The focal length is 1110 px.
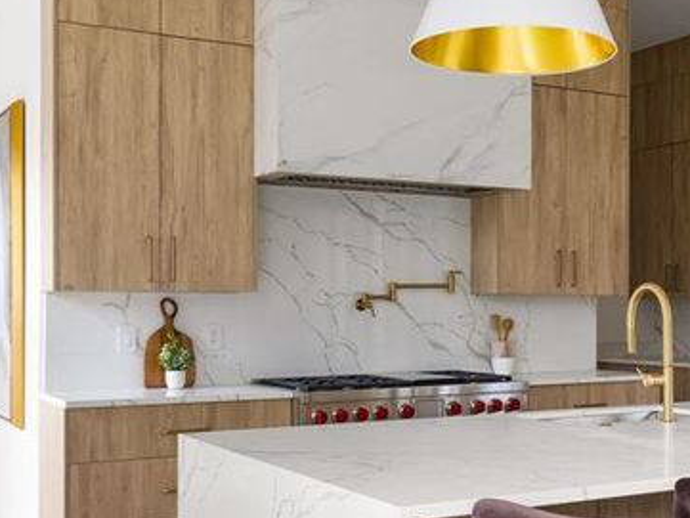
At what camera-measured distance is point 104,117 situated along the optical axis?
434 centimetres

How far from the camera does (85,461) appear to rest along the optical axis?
13.3 ft

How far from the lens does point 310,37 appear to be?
14.7ft

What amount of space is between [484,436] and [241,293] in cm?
226

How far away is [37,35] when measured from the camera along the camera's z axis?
4627 mm

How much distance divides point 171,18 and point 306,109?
62 centimetres

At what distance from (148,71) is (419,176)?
115cm

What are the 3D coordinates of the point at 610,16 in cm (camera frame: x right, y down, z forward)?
(130, -119, 533)

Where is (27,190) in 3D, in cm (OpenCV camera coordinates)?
(-127, -27, 476)

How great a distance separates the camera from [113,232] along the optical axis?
14.3ft

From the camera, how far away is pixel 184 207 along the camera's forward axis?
14.7ft

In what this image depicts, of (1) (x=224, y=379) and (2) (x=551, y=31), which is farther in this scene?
(1) (x=224, y=379)

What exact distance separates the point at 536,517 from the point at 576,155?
378 centimetres

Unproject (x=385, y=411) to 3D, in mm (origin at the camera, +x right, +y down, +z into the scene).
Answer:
(164, 610, 4413)

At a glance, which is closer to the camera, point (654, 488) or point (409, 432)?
point (654, 488)

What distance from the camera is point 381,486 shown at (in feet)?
6.72

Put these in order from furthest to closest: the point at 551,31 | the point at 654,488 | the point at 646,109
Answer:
1. the point at 646,109
2. the point at 551,31
3. the point at 654,488

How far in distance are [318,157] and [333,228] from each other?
678mm

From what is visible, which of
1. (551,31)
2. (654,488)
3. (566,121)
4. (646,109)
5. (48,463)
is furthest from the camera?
(646,109)

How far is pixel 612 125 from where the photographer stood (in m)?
5.38

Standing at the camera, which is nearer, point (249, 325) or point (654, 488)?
point (654, 488)

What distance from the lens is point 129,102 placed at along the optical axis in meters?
4.38

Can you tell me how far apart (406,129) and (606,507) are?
100 inches
